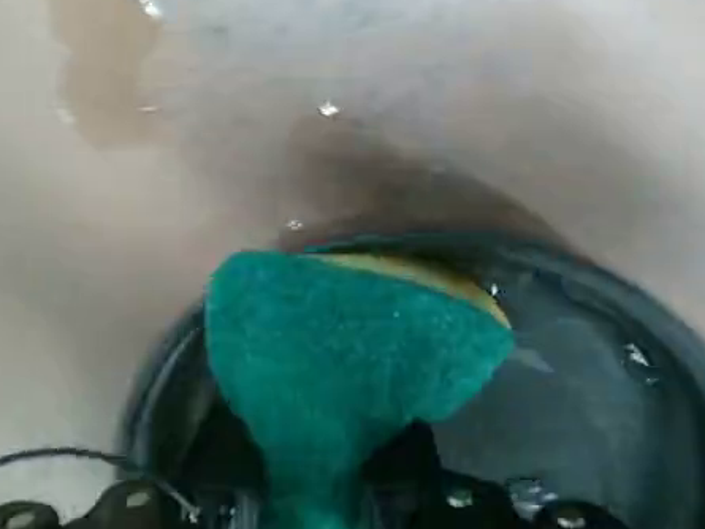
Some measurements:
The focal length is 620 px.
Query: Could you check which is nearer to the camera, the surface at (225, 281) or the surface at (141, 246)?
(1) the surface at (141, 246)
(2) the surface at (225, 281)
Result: (2)
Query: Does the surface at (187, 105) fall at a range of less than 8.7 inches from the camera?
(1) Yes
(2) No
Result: (1)
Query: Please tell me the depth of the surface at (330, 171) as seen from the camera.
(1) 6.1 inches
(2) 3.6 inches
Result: (1)
